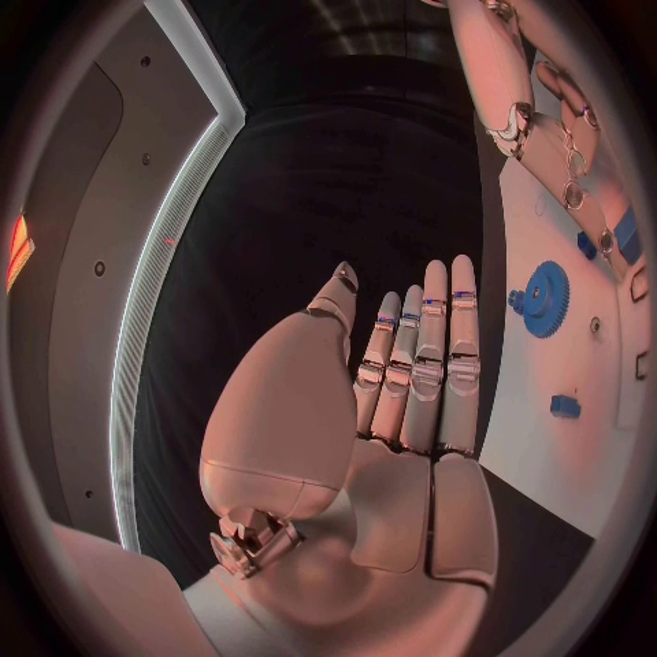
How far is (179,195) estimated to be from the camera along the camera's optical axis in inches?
35.09

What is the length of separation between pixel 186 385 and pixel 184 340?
18.0 centimetres

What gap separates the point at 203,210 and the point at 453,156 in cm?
139.8

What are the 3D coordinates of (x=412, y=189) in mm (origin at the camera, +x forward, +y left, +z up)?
(584, -305, 423)

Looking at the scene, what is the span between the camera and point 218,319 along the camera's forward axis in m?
0.687

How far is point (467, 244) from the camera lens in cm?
49.0

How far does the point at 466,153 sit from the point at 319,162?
685mm

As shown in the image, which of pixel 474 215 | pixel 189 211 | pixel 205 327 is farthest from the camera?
pixel 189 211

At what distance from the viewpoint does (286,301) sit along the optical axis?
2.031ft

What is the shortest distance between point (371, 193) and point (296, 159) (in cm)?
45.7

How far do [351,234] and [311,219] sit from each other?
174 millimetres

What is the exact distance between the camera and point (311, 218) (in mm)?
668

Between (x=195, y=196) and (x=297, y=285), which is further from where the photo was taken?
(x=195, y=196)

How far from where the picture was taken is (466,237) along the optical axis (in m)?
0.495

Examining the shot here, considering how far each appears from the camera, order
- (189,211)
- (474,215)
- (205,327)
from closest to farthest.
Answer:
(474,215), (205,327), (189,211)

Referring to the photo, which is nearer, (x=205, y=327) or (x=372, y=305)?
(x=372, y=305)

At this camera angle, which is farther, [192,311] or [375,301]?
[192,311]

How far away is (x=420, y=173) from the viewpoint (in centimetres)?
58.9

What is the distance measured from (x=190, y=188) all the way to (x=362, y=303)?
136.5 cm

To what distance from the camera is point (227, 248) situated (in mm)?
761

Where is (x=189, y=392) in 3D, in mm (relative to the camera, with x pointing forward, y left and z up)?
(654, 622, -220)

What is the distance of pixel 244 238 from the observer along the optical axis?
74.3cm

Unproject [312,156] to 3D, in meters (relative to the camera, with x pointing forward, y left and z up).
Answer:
(0.753, 0.092, 0.675)
